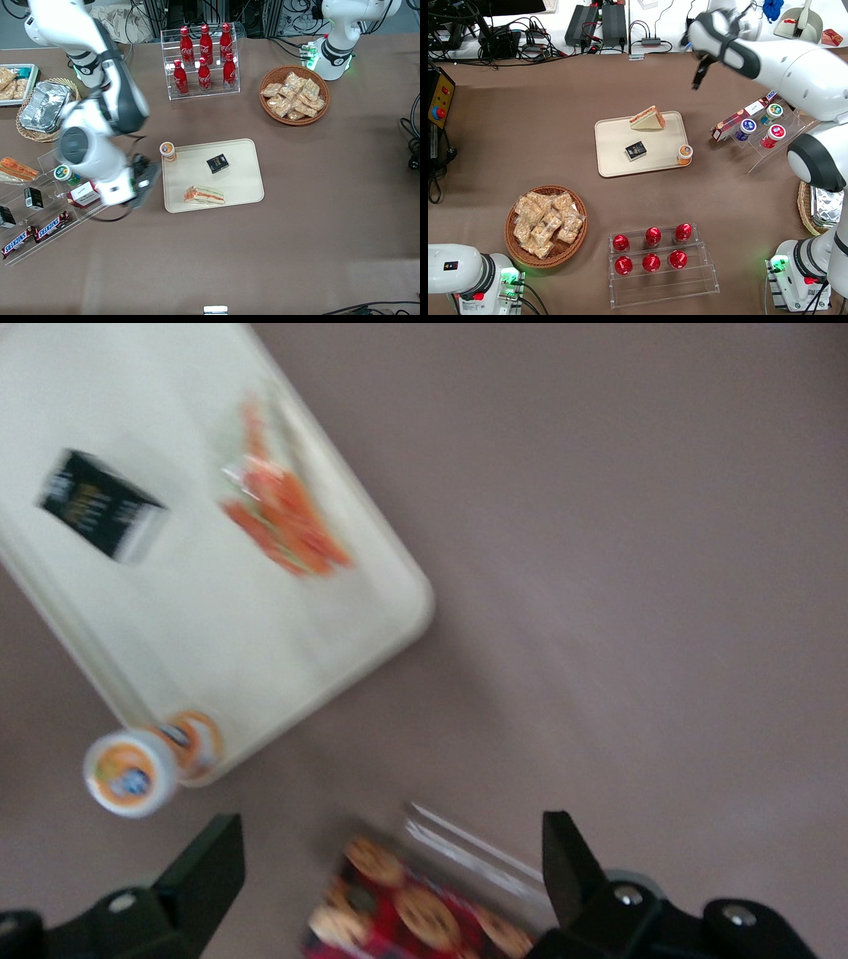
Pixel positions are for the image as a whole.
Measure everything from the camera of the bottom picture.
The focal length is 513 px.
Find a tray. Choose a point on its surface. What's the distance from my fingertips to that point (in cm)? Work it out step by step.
Where the fingertips would meet: at (398, 816), depth ~ 15.5 cm
Tray: at (174, 643), depth ~ 40.8 cm
Ahead = object depth - fingertip depth = 40.8 - 15.5 = 25.3 cm
Right of the fingertips ~ -19.5 cm
Down from the fingertips ~ -5.2 cm
Distance = sqrt(ahead**2 + right**2 + down**2) = sqrt(25.3**2 + (-19.5)**2 + (-5.2)**2) = 32.4 cm
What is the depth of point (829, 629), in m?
0.37
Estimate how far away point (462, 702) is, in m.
0.40
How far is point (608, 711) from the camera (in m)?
0.39
